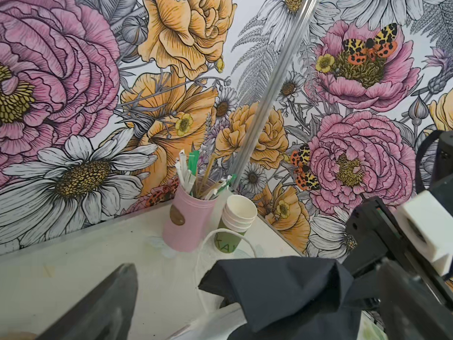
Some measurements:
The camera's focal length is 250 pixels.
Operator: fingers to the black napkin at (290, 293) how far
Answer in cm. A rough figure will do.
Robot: 9
